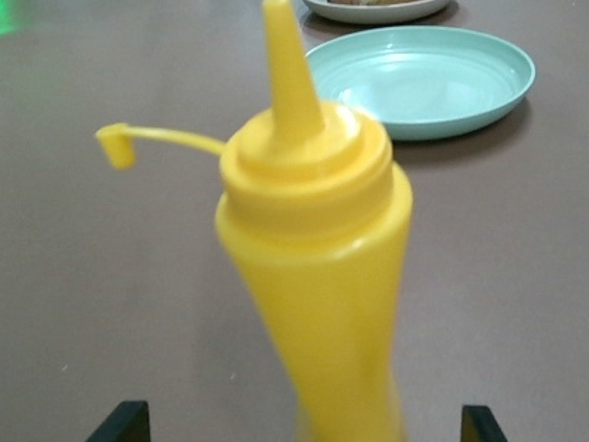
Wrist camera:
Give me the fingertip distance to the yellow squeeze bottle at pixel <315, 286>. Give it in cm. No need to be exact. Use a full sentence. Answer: The distance from the fingertips to the yellow squeeze bottle at pixel <315, 286> is 6 cm.
